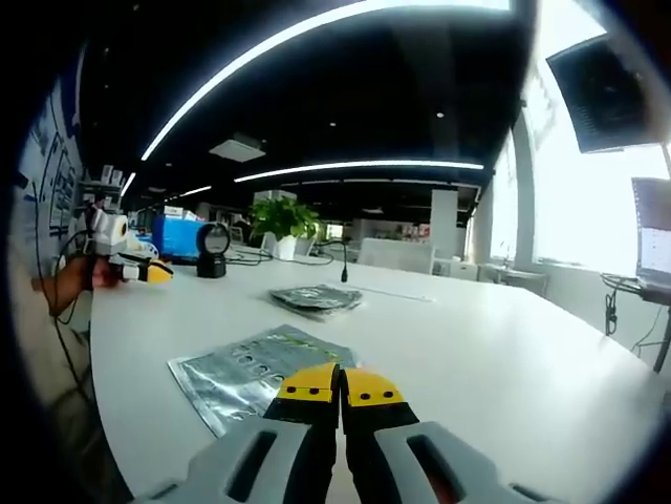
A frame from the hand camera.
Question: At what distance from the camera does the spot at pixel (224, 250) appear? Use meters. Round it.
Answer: Depth: 0.50 m.

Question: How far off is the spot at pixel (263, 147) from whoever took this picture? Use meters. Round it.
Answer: 3.65 m or so.

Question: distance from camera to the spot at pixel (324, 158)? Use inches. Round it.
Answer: 164 in, roughly.

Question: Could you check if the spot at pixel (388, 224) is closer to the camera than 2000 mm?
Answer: nope

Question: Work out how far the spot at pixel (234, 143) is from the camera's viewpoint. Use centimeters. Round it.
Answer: The spot at pixel (234, 143) sits about 322 cm away.

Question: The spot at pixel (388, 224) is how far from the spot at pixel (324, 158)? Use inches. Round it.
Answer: I get 85 in.

